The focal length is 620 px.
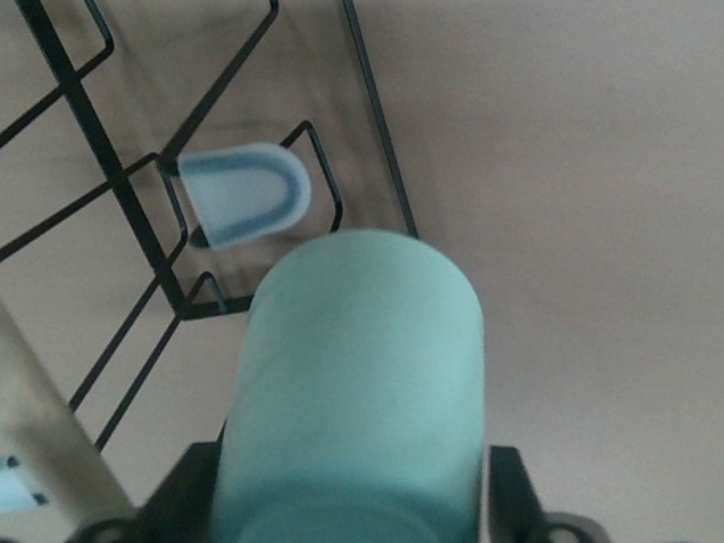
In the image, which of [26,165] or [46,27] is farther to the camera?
[26,165]

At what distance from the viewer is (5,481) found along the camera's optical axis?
0.585 feet

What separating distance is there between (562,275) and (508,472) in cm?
17.9

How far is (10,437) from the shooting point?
0.132 metres

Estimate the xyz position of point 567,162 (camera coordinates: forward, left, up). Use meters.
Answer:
(0.267, -0.092, 0.049)

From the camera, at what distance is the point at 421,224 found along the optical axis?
0.959 ft

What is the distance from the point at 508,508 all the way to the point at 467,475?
0.011 m

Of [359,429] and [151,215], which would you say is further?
[151,215]

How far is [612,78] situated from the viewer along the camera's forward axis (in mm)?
246

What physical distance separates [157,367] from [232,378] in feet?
0.141

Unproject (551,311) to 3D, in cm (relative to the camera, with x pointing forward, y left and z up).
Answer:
(31.0, -9.7, -2.1)

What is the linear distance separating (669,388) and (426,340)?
235mm

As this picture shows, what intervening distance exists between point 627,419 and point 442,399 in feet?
0.807

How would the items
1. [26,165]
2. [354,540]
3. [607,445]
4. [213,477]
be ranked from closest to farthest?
[354,540] → [213,477] → [26,165] → [607,445]

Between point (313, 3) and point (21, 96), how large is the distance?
14.1 centimetres

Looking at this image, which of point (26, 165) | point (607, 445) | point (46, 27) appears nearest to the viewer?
point (46, 27)

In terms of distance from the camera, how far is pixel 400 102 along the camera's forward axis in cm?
26.2

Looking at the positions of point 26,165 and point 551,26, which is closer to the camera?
point 551,26

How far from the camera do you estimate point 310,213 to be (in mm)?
296

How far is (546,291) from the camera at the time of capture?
0.996ft

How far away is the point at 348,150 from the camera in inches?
10.90

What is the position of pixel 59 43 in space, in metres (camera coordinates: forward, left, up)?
(0.266, 0.129, 0.098)

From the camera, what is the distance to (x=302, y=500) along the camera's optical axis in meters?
0.122
